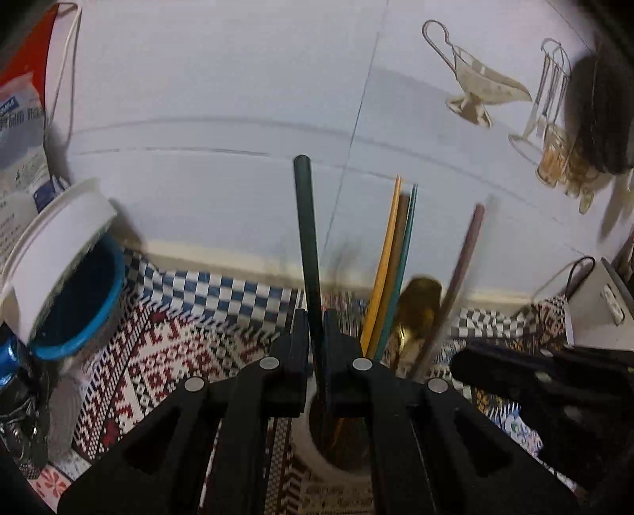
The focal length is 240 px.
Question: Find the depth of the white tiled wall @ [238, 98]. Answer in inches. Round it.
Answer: approximately 6 in

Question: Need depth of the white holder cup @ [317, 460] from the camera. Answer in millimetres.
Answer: approximately 99 mm

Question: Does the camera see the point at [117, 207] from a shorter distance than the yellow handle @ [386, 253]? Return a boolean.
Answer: false

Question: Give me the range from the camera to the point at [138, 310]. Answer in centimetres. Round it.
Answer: approximately 23 cm

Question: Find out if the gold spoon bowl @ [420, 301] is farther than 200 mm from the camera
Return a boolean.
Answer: false

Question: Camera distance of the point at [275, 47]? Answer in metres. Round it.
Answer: approximately 0.13 m

